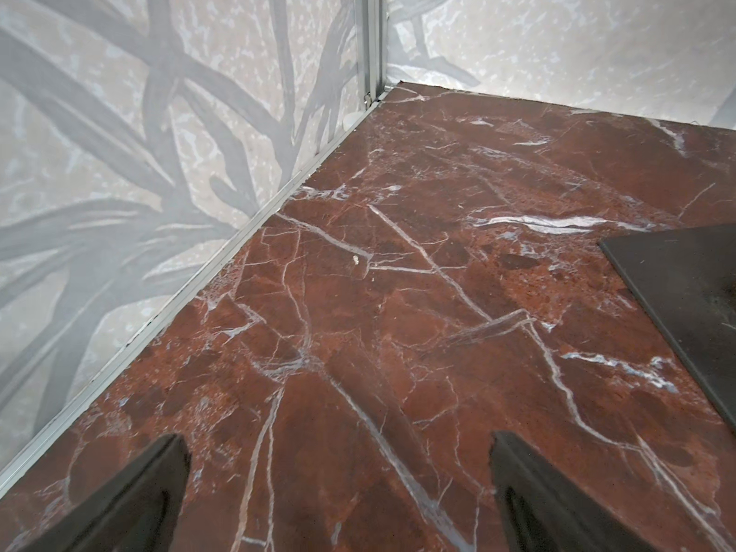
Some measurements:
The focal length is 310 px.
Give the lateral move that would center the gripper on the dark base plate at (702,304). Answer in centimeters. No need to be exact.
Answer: 23 right
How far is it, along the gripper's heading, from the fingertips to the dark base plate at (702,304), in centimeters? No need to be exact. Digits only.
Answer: 10
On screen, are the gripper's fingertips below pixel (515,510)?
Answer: no
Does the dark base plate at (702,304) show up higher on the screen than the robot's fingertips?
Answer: yes
